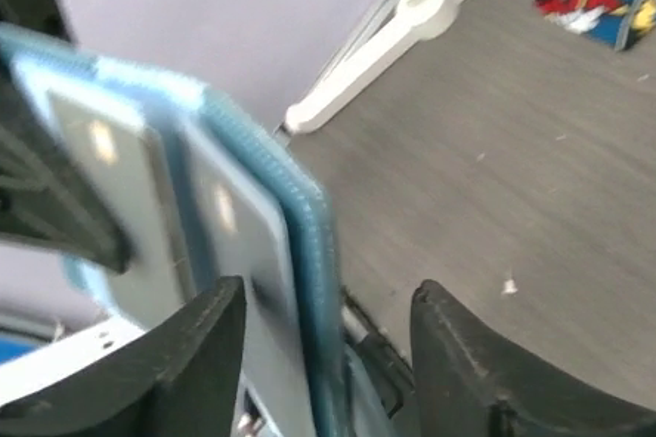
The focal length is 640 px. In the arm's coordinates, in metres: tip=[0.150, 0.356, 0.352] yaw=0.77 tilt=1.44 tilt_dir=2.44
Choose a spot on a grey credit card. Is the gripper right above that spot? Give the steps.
Grey credit card: at (237, 207)
Where the gripper would land: (323, 293)
Offset right in the picture: about -0.003 m
Offset up in the picture: about 0.013 m
Picture right, in the arm's axes = (cos(yaw), sin(yaw)) = (cos(0.77), sin(0.77)) = (0.718, 0.696)
Picture up, in the arm's axes = (-sin(yaw), cos(yaw)) = (-0.696, 0.718)
Move = offset right * picture right + offset up * picture up = -0.003 * (0.718, 0.696) + 0.013 * (-0.696, 0.718) = (-0.011, 0.007) m
Target = tip + move = (0.150, 0.356) + (-0.011, 0.007) = (0.139, 0.363) m
Length of the move = sqrt((-0.011)^2 + 0.007^2) = 0.013 m
Lined up (within 0.02 m)? 0.013 < 0.02, so yes
